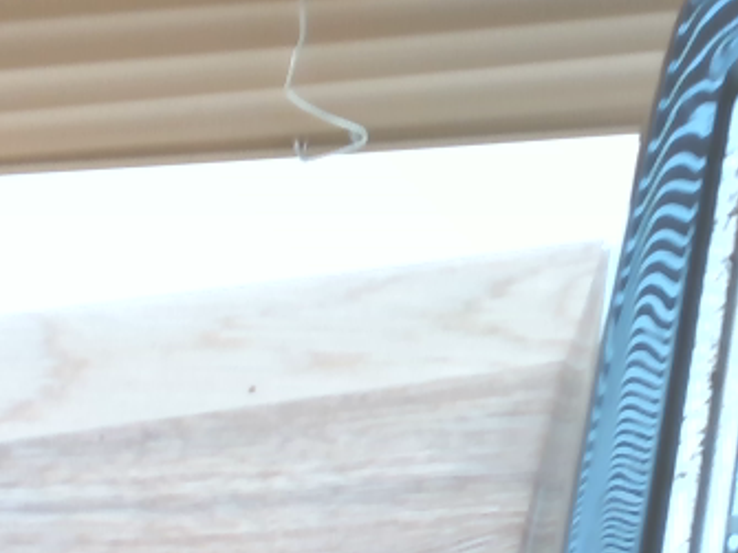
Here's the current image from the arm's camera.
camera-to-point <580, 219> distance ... 44.0 cm
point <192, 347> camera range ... 40.8 cm
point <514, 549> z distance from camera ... 37.8 cm
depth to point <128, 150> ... 44.8 cm
